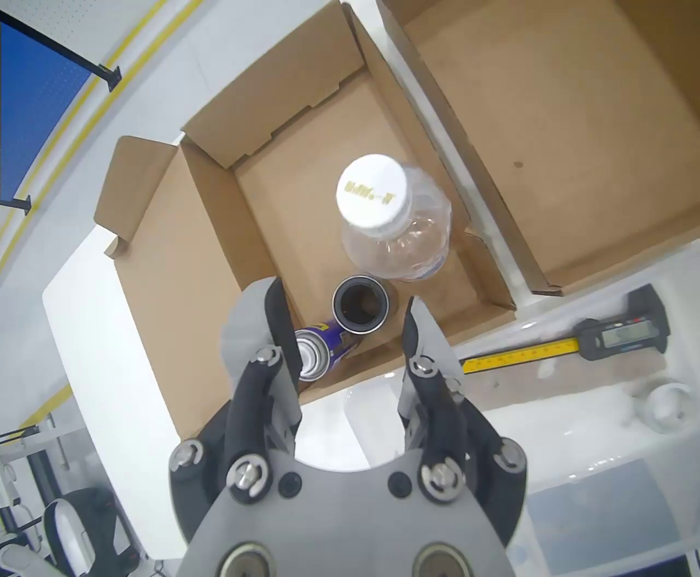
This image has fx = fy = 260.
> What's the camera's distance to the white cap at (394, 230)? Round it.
That's 11 centimeters.
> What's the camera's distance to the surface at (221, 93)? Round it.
That's 25 centimeters.
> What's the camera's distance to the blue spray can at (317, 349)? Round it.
That's 21 centimeters.
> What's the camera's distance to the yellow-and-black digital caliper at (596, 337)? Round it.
That's 21 centimeters.
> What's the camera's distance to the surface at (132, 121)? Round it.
That's 157 centimeters.
